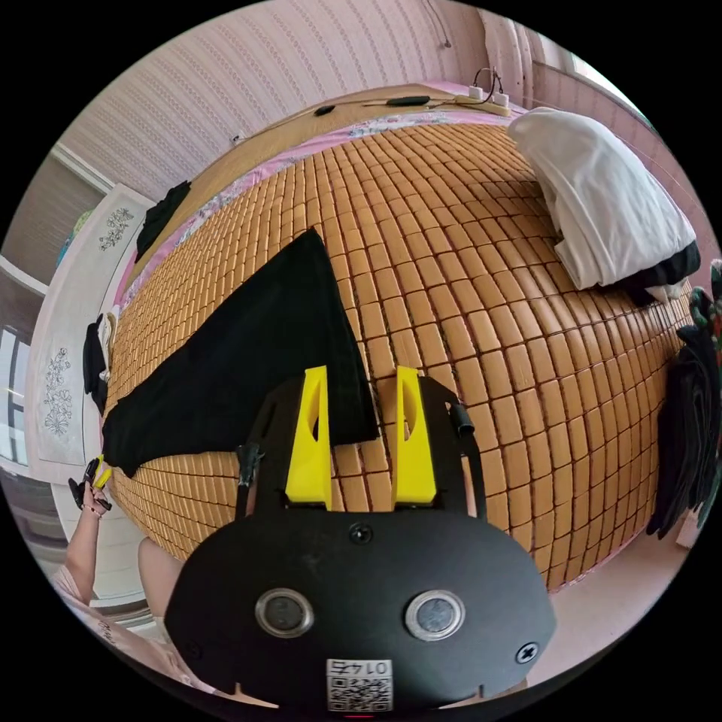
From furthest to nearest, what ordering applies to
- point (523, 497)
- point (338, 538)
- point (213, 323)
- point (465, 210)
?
point (213, 323), point (465, 210), point (523, 497), point (338, 538)

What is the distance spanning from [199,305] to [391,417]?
0.421 m

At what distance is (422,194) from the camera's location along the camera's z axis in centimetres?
25.0

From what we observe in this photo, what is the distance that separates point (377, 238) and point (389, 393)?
0.202 meters

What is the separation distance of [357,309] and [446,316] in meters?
0.098

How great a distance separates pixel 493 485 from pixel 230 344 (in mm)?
366

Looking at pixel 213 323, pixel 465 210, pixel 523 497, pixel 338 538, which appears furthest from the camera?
pixel 213 323

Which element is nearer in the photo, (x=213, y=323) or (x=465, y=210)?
(x=465, y=210)

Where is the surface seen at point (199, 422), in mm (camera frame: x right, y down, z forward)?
(-247, 82, 268)

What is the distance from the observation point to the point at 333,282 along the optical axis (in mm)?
248

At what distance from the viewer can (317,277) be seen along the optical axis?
0.256 metres

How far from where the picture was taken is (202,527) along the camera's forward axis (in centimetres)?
24.0

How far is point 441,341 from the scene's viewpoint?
20.1cm

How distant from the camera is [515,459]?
15.7 centimetres

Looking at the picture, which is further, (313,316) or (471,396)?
(313,316)

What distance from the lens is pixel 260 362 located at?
0.253 m

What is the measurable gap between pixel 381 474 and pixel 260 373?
0.604ft

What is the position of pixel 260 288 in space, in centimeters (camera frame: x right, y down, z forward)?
(-14.7, -12.0, 28.4)

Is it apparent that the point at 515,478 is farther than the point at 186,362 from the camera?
No

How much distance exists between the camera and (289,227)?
12.20 inches

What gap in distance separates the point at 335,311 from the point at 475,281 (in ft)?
0.534

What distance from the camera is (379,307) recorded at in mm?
228

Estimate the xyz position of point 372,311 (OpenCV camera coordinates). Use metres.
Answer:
(0.015, -0.063, 0.230)
